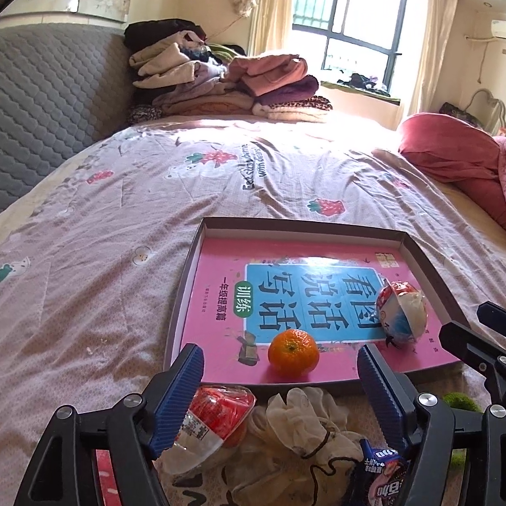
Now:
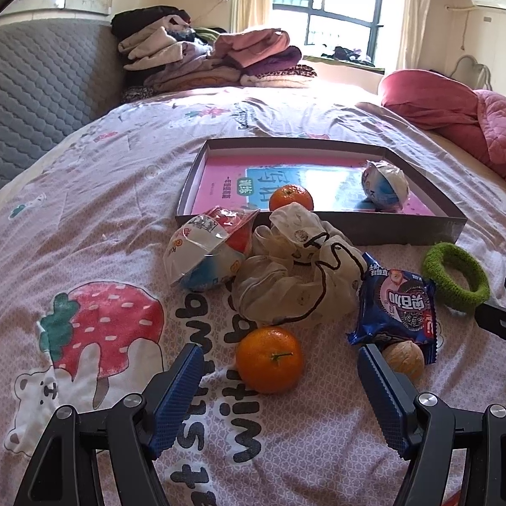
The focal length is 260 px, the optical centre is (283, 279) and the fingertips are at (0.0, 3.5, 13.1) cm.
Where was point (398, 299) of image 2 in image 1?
[386, 489]
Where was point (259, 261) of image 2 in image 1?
[253, 452]
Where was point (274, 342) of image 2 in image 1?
out of view
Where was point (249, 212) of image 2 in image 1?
[246, 403]
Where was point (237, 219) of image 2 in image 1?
[232, 416]
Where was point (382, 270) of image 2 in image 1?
[376, 467]
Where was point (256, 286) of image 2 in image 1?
[249, 487]
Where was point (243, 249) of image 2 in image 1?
[237, 442]
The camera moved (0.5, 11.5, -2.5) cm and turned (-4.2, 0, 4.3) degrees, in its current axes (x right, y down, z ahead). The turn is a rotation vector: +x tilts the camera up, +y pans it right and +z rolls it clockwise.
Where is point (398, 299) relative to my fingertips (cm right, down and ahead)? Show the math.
Same point in image 1: (386, 489)
Lens distortion: too large to triangulate
Depth ≈ 15.9 cm
Right of the camera ≈ 7.5 cm
Down from the camera ≈ 1.3 cm
From the fingertips = (right, down, depth) − fingertips = (7.5, 1.3, 15.9) − (0.0, 3.5, 13.1) = (7.5, -2.2, 2.8) cm
If I closed now, would that point be between the fingertips? no
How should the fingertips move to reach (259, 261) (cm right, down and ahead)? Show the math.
Same point in image 1: (253, 452)
Lens distortion: too large to triangulate
Depth ≈ 17.3 cm
Right of the camera = (x − centre x) × depth ÷ focal length = (259 − 283) × 17.3 ÷ 260 = -1.6 cm
Down from the camera = (y − centre y) × depth ÷ focal length = (261 − 279) × 17.3 ÷ 260 = -1.2 cm
From the fingertips = (right, down, depth) − fingertips = (-1.6, -1.2, 17.3) − (0.0, 3.5, 13.1) = (-1.6, -4.7, 4.2) cm
If I closed now, would that point be between the fingertips? no
